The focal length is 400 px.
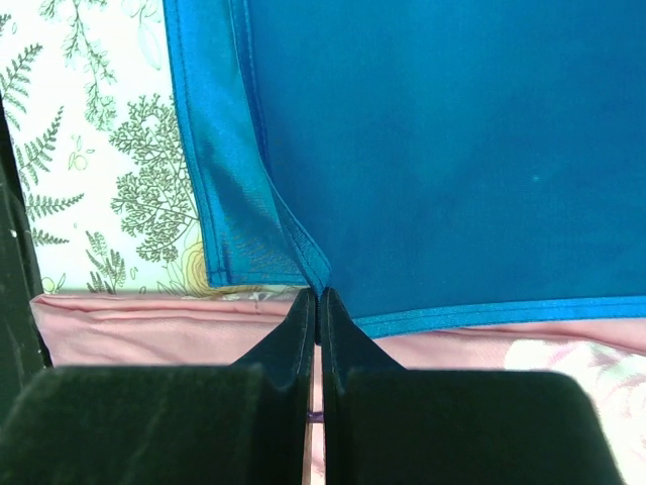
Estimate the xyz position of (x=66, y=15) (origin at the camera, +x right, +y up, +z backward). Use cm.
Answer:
(-12.0, 10.8, -18.3)

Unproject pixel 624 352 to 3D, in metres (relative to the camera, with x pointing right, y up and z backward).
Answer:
(0.125, -0.044, -0.163)

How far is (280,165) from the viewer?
180mm

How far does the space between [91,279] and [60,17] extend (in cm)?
12.8

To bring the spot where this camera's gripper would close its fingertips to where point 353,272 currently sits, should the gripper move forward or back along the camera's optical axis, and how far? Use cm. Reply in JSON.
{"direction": "forward", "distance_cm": 3.4}

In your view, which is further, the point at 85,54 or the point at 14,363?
the point at 14,363

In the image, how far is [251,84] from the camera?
174 mm

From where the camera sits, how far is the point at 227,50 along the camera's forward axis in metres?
0.172

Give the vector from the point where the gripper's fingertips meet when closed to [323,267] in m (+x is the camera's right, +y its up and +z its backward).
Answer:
(0.001, 0.010, -0.029)

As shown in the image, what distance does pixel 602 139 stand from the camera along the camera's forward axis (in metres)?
0.156

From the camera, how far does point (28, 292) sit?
0.227m

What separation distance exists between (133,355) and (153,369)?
197 millimetres

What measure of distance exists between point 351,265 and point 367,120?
6.4 centimetres

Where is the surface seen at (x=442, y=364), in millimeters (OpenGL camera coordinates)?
(54, -53, -179)

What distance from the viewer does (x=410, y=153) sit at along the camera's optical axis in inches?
6.66

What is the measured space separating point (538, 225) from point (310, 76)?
0.115 meters

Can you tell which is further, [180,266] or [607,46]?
[180,266]

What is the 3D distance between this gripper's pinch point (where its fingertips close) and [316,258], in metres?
0.034

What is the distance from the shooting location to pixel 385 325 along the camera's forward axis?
181mm

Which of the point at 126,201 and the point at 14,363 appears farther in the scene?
the point at 14,363

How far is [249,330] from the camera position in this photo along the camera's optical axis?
0.184 m

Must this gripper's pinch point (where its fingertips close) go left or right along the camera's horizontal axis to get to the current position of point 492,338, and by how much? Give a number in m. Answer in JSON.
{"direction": "right", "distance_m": 0.076}

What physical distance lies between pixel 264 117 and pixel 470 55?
89 millimetres

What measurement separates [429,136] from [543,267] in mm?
74

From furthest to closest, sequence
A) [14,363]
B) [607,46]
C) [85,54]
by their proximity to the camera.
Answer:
1. [14,363]
2. [85,54]
3. [607,46]

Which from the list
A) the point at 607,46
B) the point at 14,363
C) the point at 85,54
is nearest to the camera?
the point at 607,46

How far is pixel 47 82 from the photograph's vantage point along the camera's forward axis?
192mm
